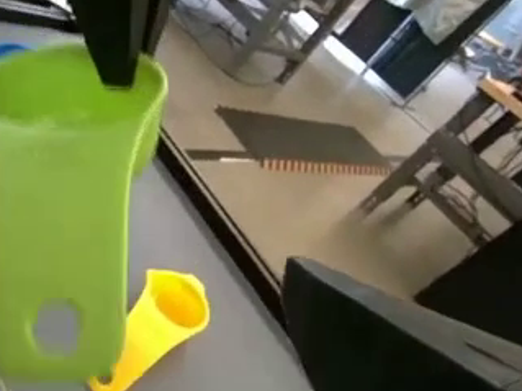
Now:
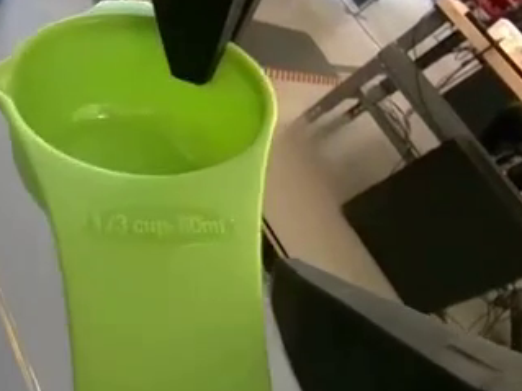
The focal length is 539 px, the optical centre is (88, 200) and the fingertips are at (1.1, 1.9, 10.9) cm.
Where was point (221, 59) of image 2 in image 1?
[136, 68]
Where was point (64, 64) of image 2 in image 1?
[24, 85]
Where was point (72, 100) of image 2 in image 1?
[32, 112]
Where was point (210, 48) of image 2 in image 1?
[123, 55]
